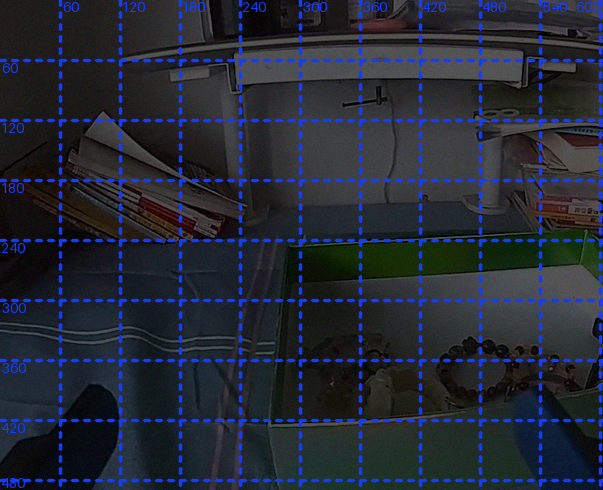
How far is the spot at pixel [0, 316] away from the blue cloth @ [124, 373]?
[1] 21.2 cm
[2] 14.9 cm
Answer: 1
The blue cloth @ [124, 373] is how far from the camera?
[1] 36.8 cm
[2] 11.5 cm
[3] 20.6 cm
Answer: 1
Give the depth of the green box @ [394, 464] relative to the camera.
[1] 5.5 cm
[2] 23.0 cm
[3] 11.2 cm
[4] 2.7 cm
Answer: 2
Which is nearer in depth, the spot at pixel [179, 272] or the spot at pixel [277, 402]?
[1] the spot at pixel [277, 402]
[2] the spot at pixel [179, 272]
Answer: 1
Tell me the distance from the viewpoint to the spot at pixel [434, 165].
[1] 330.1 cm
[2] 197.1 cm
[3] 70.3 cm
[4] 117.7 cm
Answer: 3
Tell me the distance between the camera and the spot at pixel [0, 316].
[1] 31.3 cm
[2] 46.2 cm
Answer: 2
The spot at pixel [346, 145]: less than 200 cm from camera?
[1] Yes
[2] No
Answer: 1
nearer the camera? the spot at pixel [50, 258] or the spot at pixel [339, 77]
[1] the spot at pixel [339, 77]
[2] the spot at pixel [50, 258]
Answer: 1
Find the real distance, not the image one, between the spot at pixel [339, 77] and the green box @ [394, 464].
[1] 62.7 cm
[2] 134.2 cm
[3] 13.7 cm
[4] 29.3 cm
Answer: 4
